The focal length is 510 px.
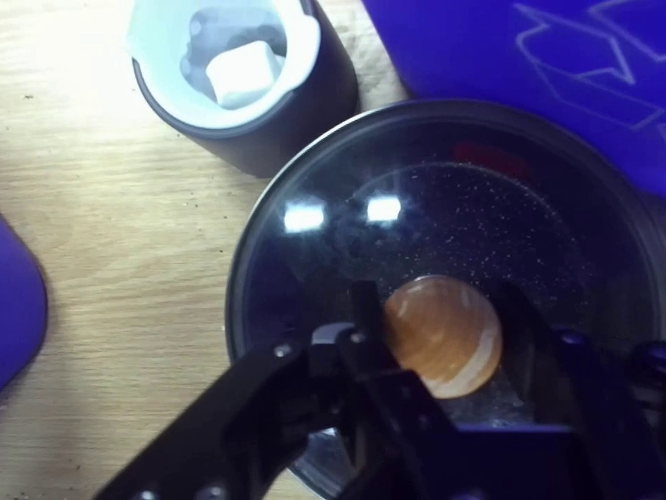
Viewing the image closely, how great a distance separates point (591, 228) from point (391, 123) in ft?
0.266

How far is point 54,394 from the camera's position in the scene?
0.315 meters

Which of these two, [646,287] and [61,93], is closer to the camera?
[646,287]

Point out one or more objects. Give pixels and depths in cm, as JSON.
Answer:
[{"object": "wooden knob", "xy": [447, 336], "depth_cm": 15.1}, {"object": "dark grey cup", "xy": [320, 117], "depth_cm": 23.8}]

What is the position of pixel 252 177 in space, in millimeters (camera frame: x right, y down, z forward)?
(-46, -42, 294)

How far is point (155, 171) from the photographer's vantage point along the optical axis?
0.306 m

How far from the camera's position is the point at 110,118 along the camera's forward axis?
1.027ft

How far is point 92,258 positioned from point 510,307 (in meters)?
0.256

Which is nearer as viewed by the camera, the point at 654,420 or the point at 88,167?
the point at 654,420

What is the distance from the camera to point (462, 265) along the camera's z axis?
190 millimetres

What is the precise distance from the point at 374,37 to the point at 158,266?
180mm

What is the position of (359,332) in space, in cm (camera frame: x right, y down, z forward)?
(0.7, 2.1, 12.7)

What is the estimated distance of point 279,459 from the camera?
11.5 centimetres

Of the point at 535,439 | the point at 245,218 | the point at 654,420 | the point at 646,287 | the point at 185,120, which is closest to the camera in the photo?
the point at 535,439

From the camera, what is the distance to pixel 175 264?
0.301 meters

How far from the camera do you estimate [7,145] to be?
328mm

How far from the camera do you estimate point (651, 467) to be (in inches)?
2.91

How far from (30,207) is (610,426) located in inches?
13.32
